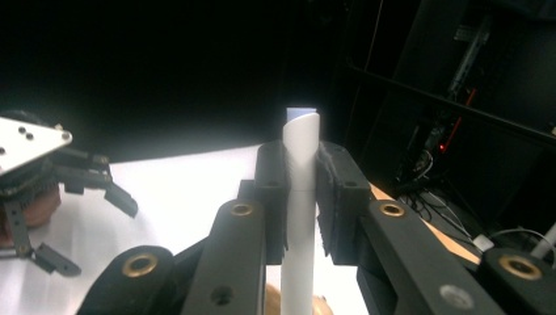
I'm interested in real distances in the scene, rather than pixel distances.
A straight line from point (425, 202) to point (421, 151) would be 0.32 metres long.
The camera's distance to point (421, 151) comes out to 1.82 metres.
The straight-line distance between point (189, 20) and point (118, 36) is 0.21 metres.
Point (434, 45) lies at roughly 1.39 metres from the camera.
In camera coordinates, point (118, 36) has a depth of 0.75 metres.
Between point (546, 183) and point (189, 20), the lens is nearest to point (189, 20).
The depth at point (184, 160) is 0.51 metres.
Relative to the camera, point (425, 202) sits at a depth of 1.79 metres.
